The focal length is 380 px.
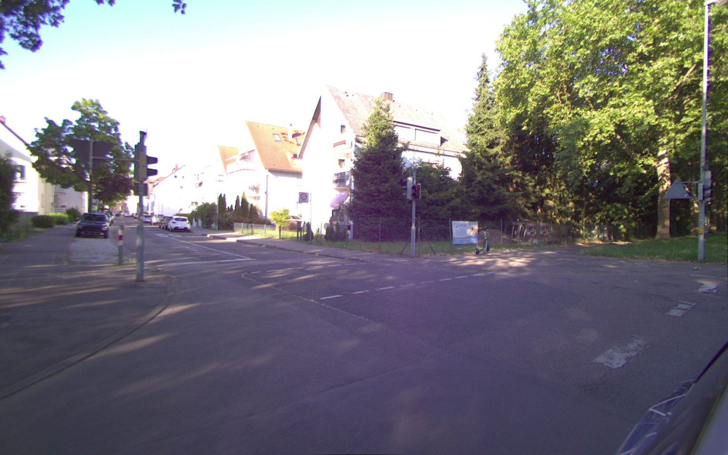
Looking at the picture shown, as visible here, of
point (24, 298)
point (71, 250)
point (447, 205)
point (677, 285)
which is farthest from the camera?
point (447, 205)

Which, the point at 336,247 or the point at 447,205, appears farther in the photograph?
the point at 447,205

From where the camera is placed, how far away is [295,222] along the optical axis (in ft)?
117

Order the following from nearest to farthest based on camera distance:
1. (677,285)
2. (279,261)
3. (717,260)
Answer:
(677,285)
(279,261)
(717,260)

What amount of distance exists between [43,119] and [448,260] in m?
32.2

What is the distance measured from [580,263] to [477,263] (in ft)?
11.6

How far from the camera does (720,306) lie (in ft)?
21.0

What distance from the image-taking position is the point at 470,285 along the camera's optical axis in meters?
8.31

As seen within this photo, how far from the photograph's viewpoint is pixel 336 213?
29.7m

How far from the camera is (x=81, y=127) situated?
2936 centimetres

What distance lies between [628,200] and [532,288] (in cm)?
4051

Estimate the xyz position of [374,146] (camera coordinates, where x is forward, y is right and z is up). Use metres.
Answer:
(24.01, 0.96, 4.72)

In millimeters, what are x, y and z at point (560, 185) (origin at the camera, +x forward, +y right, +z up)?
(30784, 16478, 2947)

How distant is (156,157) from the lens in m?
8.72

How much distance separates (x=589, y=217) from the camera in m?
33.2

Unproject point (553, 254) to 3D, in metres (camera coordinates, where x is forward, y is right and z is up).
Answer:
(16.83, 8.68, -1.34)

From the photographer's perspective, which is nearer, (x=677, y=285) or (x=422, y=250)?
(x=677, y=285)

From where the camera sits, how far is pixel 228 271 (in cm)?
1058

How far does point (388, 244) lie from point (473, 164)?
38.3 feet

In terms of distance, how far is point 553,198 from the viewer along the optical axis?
35.4m

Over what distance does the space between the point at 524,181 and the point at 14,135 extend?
189ft

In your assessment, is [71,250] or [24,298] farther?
[71,250]

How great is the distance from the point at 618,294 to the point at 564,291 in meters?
0.94
